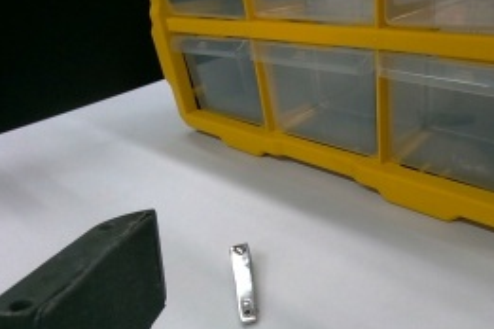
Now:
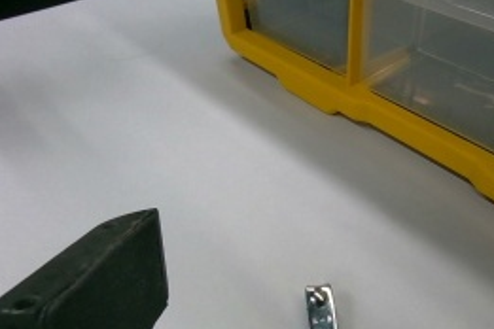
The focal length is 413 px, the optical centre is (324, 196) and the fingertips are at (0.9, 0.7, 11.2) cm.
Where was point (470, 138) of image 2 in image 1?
[349, 149]
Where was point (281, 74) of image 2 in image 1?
[223, 135]
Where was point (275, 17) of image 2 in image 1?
[217, 98]
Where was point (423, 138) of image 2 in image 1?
[318, 156]
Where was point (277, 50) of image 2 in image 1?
[220, 119]
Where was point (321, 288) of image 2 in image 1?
[241, 246]
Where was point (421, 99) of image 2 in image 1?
[317, 131]
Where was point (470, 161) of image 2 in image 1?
[349, 163]
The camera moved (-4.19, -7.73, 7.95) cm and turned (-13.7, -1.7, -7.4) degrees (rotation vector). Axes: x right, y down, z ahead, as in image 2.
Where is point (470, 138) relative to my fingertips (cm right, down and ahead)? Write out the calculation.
In image 1: (349, 149)
Lens distortion: small
With the camera's turn undone = (349, 149) rotated by (13.7, 1.7, 7.4) degrees = (376, 49)
Disparity in x = 376 - 470 = -94 px
Pixels from centre = 376 - 324 = 52 px
Depth = (focal length · move right - pixels from centre · move ahead) / disparity = (413 · (-4.19) - 52 · 7.95) / (-94) = (-1730.47 - 413.4) / (-94) = -2143.87 / (-94) = 22.8 cm
Right of the camera = (x - centre x) · depth / focal length = (470 - 324) · 22.8 / 413 = 8.1 cm
Down from the camera = (y - centre y) · depth / focal length = (138 - 196) · 22.8 / 413 = -3.2 cm
From the fingertips = (right, down, depth) - fingertips = (8.1, -3.2, 22.8) - (0.9, 0.7, 11.2) = (7.2, -3.9, 11.6) cm
Between the fingers? no
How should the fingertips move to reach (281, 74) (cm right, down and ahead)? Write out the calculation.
In image 1: (223, 135)
Lens distortion: small
With the camera's turn undone = (223, 135) rotated by (13.7, 1.7, 7.4) degrees = (245, 16)
Disparity in y = 16 - 74 = -58 px
Pixels from centre = 16 - 196 = -180 px
Depth = (focal length · move down - pixels from centre · move ahead) / disparity = (413 · (-7.73) - (-180) · 7.95) / (-58) = (-3192.49 - (-1431)) / (-58) = -1761.49 / (-58) = 30.4 cm
Right of the camera = (x - centre x) · depth / focal length = (281 - 324) · 30.4 / 413 = -3.2 cm
Down from the camera = (y - centre y) · depth / focal length = (74 - 196) · 30.4 / 413 = -9.0 cm
From the fingertips = (right, down, depth) - fingertips = (-3.2, -9.0, 30.4) - (0.9, 0.7, 11.2) = (-4.1, -9.7, 19.2) cm
Between the fingers? no
